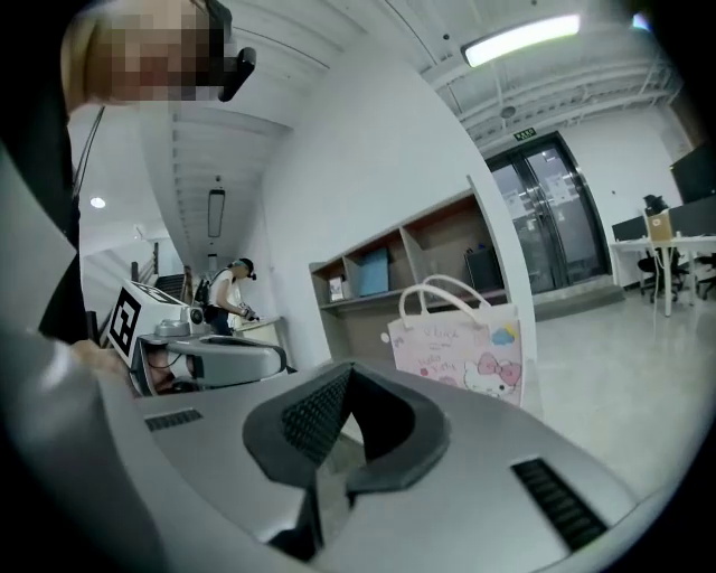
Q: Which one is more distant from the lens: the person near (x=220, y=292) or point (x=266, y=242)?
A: point (x=266, y=242)
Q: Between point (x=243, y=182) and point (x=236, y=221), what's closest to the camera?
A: point (x=243, y=182)
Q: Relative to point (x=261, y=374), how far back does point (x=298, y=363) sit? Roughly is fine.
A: 5 feet
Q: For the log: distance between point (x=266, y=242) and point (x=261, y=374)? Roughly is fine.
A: 7 feet
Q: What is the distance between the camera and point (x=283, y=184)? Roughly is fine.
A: 5 feet
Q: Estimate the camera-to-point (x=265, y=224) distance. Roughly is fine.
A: 6 feet
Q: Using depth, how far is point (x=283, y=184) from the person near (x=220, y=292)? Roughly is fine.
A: 4 feet
